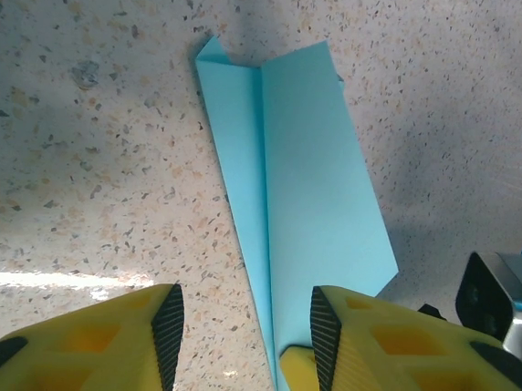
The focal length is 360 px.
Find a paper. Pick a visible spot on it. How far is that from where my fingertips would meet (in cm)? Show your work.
Where the fingertips would meet: at (246, 302), depth ~ 9.3 cm
Paper: at (306, 210), depth ~ 14.8 cm
Forward = object depth - fingertip depth = 14.8 - 9.3 = 5.5 cm
Right of the fingertips ~ 2.6 cm
Down from the fingertips ~ -1.8 cm
Distance = sqrt(forward**2 + right**2 + down**2) = sqrt(5.5**2 + 2.6**2 + (-1.8)**2) = 6.3 cm
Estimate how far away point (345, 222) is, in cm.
14.8
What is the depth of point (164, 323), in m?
0.08
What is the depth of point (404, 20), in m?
0.19
